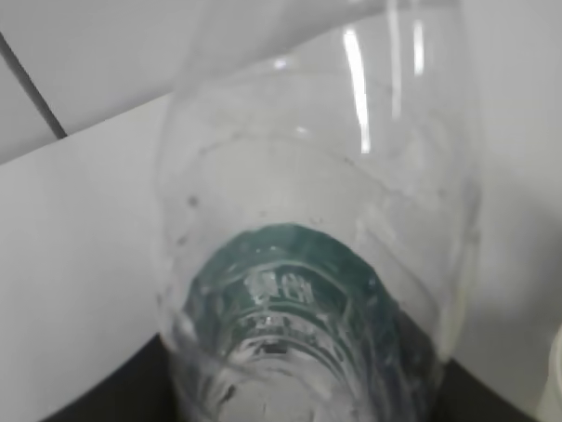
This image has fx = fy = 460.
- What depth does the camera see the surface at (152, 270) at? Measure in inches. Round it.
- ~12 inches
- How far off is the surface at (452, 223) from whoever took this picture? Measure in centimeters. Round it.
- ~31 centimeters
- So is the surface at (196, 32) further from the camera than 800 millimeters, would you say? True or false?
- false
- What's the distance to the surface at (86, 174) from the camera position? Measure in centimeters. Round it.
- ~37 centimeters
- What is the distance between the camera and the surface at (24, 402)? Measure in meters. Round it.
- ~0.27 meters
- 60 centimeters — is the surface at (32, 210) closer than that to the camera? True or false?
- true
